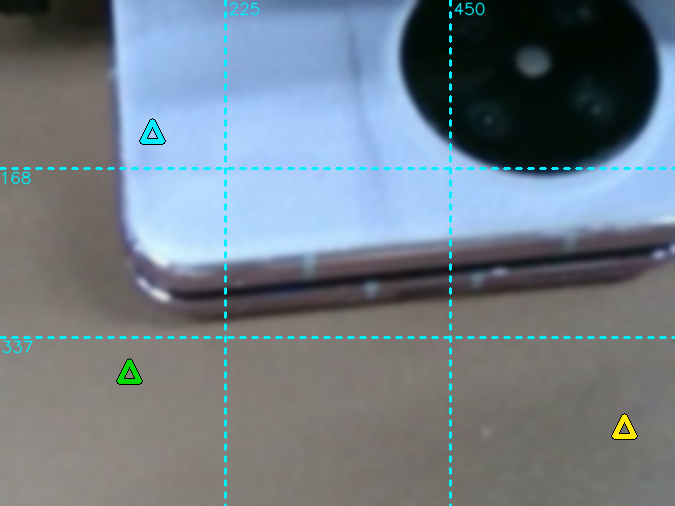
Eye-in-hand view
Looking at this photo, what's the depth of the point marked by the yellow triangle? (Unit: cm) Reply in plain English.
12.8 cm or so.

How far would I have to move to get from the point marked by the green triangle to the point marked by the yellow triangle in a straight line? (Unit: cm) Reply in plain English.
Around 6.3 cm.

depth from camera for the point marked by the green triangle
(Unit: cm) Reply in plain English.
Maybe 12.7 cm.

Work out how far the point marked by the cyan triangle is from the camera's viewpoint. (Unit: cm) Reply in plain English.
12.3 cm.

